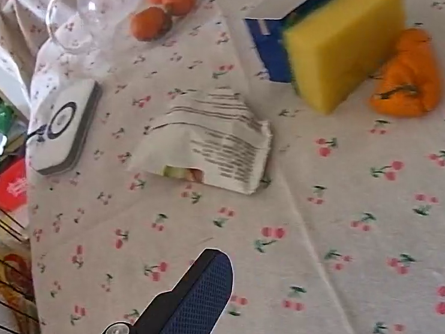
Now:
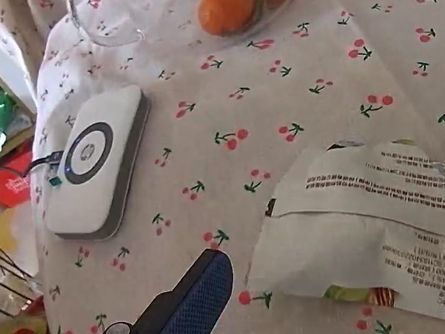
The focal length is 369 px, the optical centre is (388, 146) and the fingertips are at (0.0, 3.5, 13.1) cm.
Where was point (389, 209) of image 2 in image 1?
[195, 119]
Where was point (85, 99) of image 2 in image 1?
[62, 91]
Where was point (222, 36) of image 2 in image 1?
[147, 41]
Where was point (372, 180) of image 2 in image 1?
[193, 107]
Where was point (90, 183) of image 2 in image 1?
[61, 137]
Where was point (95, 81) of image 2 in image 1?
[69, 79]
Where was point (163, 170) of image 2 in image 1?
[103, 125]
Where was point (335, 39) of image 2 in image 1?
[211, 34]
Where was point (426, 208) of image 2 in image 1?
[219, 119]
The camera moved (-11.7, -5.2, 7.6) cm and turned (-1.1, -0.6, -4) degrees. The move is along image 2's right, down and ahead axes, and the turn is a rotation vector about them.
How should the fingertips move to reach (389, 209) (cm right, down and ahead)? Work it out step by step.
Match in image 1: (195, 119)
Lens distortion: too large to triangulate
Depth by eye ≈ 13.3 cm
Right of the camera = (x − centre x) × depth ÷ focal length = (389 − 388) × 13.3 ÷ 369 = 0.0 cm
Down from the camera = (y − centre y) × depth ÷ focal length = (209 − 146) × 13.3 ÷ 369 = 2.3 cm
From the fingertips = (right, down, depth) − fingertips = (0.0, 2.3, 13.3) − (0.0, 3.5, 13.1) = (0.0, -1.2, 0.2) cm
Between the fingers? maybe
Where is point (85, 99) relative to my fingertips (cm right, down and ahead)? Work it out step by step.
Match in image 1: (62, 91)
Lens distortion: too large to triangulate
Depth by eye ≈ 19.6 cm
Right of the camera ≈ -21.7 cm
Down from the camera ≈ -3.4 cm
From the fingertips = (right, down, depth) − fingertips = (-21.7, -3.4, 19.6) − (0.0, 3.5, 13.1) = (-21.7, -6.9, 6.5) cm
Between the fingers? no
